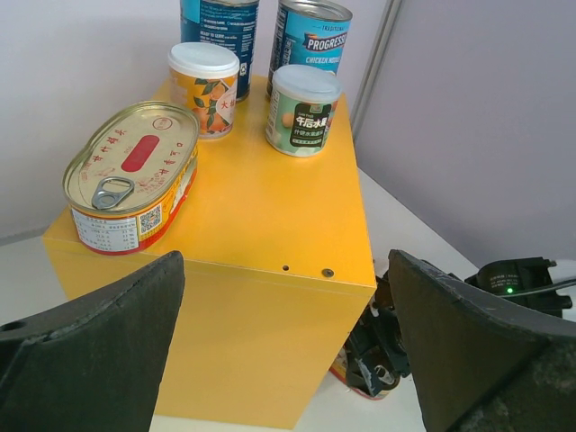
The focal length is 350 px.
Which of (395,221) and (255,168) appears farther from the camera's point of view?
(395,221)

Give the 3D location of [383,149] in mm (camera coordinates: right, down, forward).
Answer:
(263, -188, 987)

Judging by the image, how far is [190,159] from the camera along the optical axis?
27.3 cm

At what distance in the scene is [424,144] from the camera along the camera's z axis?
879 millimetres

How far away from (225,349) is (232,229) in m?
0.132

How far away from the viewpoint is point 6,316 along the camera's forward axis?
53.7 centimetres

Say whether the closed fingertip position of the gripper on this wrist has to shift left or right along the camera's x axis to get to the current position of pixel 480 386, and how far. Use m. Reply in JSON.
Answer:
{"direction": "right", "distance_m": 0.045}

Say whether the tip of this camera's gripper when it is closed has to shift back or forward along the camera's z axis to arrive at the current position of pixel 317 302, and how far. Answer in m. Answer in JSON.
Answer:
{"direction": "forward", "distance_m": 0.124}

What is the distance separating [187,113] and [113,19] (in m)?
0.352

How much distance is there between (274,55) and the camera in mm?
412

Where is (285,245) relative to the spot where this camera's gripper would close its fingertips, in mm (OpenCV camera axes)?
(-2, 3, 121)

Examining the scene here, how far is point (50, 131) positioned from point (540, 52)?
875 mm

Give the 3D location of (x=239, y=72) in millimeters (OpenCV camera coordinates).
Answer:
(-58, -165, 399)

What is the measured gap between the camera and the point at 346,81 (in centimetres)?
91.0

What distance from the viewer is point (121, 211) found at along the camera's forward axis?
21.2cm

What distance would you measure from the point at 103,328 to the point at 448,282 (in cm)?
9.6

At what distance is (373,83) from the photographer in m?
0.941

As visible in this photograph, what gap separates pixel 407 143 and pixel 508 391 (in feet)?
3.010

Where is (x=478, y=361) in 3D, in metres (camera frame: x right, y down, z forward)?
(0.043, 0.033, 0.080)

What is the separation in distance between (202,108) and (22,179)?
1.532 feet

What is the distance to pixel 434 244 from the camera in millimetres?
828

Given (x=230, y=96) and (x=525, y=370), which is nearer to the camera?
(x=525, y=370)

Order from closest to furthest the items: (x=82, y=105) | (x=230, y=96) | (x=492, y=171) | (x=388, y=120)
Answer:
1. (x=230, y=96)
2. (x=82, y=105)
3. (x=492, y=171)
4. (x=388, y=120)

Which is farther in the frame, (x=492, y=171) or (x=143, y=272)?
(x=492, y=171)

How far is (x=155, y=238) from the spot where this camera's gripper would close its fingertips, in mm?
134

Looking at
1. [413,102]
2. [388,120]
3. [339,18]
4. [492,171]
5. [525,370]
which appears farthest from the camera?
[388,120]

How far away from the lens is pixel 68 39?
511 mm
